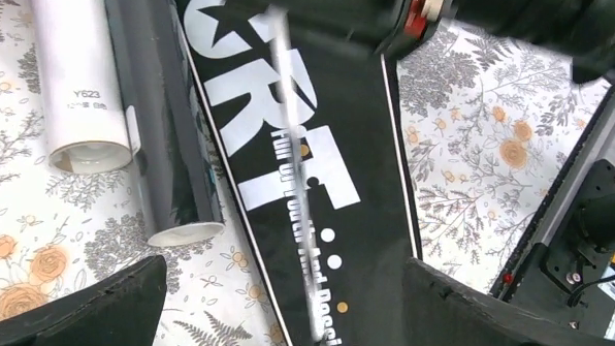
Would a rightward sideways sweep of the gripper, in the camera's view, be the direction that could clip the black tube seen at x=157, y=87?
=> no
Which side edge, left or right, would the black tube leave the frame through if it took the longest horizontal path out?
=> right
